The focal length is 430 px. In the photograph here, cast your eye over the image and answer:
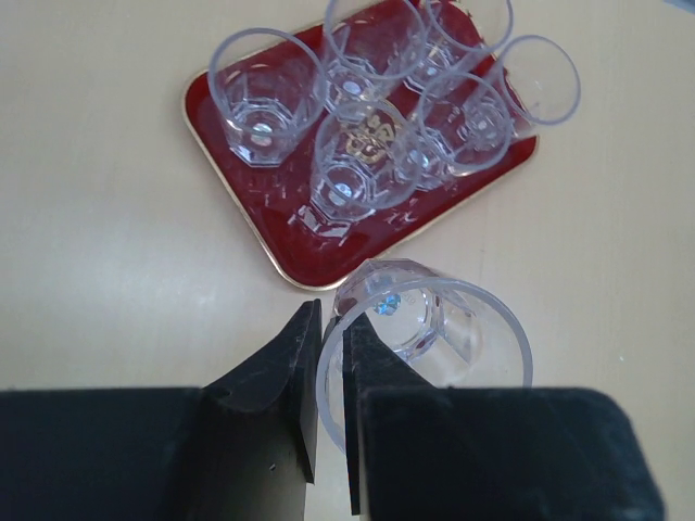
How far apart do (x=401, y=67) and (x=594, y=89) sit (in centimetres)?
20.3

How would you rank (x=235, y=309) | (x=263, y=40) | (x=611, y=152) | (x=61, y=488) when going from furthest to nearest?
1. (x=611, y=152)
2. (x=263, y=40)
3. (x=235, y=309)
4. (x=61, y=488)

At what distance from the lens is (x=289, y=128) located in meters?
0.289

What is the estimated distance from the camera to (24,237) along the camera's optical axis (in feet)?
0.820

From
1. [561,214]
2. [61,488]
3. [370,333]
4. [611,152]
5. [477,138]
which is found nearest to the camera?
[61,488]

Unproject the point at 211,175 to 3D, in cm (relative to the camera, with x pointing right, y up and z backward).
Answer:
(-9.3, 6.1, -28.4)

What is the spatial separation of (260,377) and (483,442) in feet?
0.197

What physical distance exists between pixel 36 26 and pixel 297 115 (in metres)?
0.173

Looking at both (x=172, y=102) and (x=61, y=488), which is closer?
(x=61, y=488)

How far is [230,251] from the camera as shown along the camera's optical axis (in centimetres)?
28.0

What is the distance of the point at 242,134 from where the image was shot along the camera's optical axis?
27.8 cm

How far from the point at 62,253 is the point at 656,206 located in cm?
47.6

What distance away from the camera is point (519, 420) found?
32 mm

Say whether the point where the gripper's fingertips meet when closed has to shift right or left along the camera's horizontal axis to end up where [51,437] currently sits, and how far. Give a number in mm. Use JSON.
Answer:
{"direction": "left", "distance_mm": 17}

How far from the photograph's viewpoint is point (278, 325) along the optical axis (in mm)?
281

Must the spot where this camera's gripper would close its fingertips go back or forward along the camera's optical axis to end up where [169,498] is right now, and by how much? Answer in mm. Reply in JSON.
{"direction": "back", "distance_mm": 118}

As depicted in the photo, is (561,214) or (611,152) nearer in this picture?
(561,214)

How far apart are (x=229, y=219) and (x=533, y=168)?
9.86 inches

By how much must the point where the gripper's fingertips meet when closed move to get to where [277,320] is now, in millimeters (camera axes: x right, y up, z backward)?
(-42, -19, -131)

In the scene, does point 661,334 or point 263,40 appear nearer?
point 263,40

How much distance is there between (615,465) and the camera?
0.099ft

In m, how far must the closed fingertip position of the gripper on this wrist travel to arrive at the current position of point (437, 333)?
0.059

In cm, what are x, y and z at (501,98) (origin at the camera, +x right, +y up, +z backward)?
(11.9, 13.3, -33.2)

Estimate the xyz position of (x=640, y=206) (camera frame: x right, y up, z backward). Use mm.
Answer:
(262, 54, -380)

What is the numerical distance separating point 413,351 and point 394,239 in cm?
13.5

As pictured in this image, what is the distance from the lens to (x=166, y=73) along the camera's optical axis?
287mm

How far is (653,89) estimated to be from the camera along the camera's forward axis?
0.409 meters
